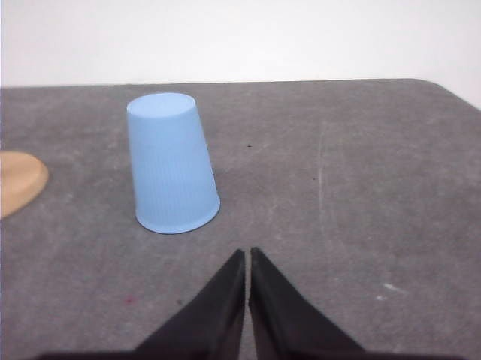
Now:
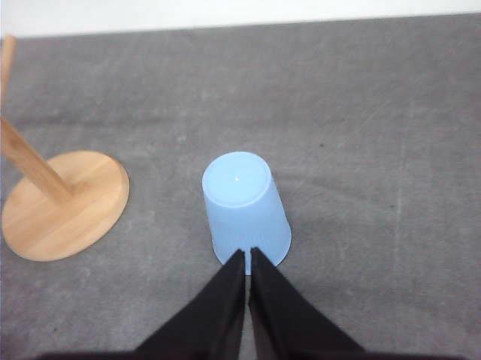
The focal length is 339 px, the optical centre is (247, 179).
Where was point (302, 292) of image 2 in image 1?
[231, 242]
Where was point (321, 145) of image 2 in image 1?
[248, 146]
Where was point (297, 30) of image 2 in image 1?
[226, 86]
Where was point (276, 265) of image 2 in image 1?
[203, 224]
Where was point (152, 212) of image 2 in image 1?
[70, 195]
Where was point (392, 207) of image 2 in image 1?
[314, 179]
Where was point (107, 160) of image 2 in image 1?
[27, 157]
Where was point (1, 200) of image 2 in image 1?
out of view
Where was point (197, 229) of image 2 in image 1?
[119, 204]
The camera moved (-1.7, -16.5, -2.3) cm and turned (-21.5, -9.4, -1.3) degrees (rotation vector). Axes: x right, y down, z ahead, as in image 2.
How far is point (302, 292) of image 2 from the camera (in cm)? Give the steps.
Same point in image 1: (231, 242)
Lens distortion: small
Without the rotation = (231, 242) rotated by (21.5, 9.4, 1.3) degrees = (288, 113)
Shift in y = 113 − 292 = -179 px
Pixels from centre = 113 − 179 = -66 px
Depth = (focal length × move down − pixels from centre × move ahead) ÷ shift = (339 × (-16.5) − (-66) × (-2.3)) ÷ (-179) = (-5593.5 − 151.8) ÷ (-179) = -5745.3 ÷ (-179) = 32.1 cm
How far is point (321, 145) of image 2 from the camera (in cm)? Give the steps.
Same point in image 1: (248, 146)
Lens distortion: small
Without the rotation = (248, 146) rotated by (21.5, 9.4, 1.3) degrees = (311, 5)
Shift in y = 5 − 145 = -140 px
Pixels from centre = 5 − 179 = -174 px
Depth = (focal length × move down − pixels from centre × move ahead) ÷ shift = (339 × (-16.5) − (-174) × (-2.3)) ÷ (-140) = (-5593.5 − 400.2) ÷ (-140) = -5993.7 ÷ (-140) = 42.8 cm
